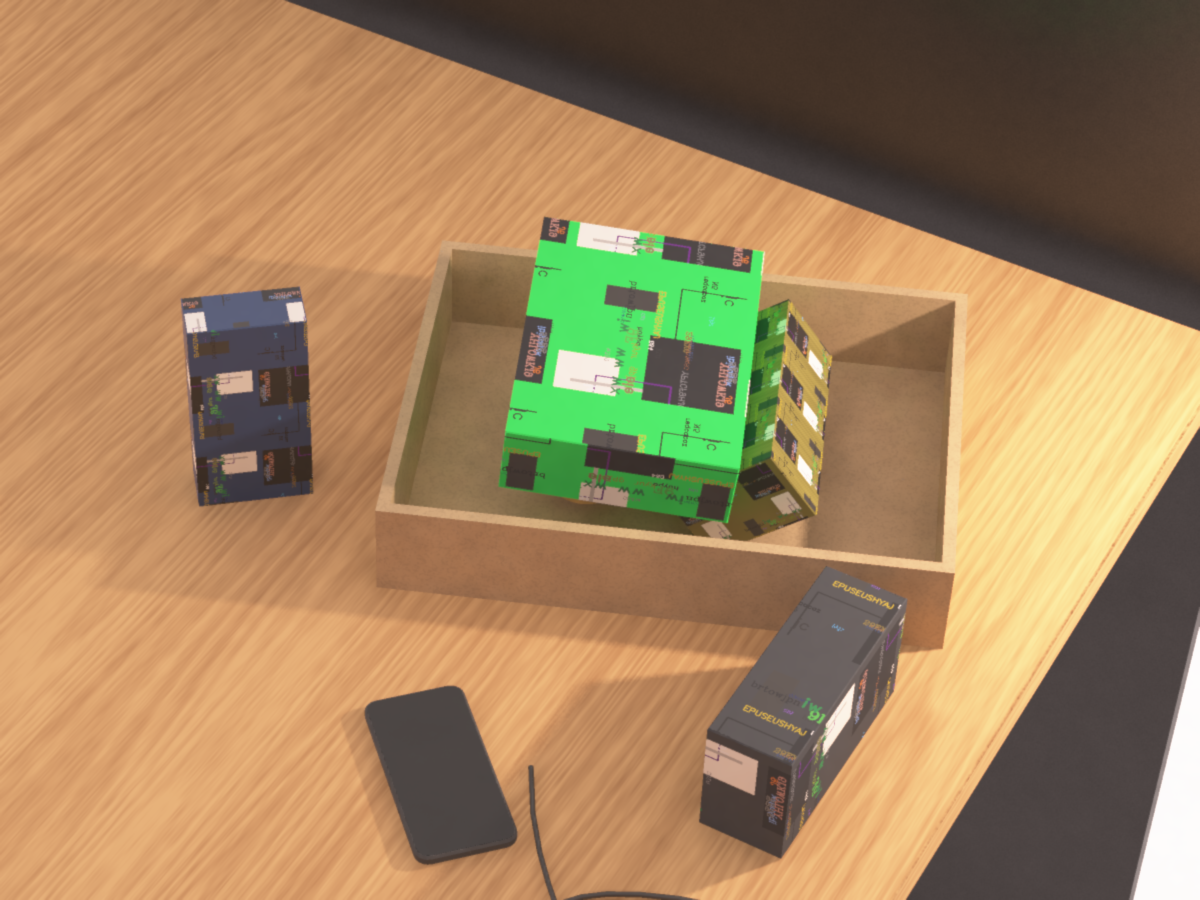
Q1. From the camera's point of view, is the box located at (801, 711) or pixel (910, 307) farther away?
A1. Pixel (910, 307).

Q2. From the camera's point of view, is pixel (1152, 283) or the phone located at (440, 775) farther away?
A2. Pixel (1152, 283).

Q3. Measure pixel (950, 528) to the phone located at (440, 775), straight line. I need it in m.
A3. 0.39 m.

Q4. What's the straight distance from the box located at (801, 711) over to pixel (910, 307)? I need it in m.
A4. 0.45 m.

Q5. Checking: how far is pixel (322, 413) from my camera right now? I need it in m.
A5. 2.31 m.

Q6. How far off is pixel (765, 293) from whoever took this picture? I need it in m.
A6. 2.33 m.

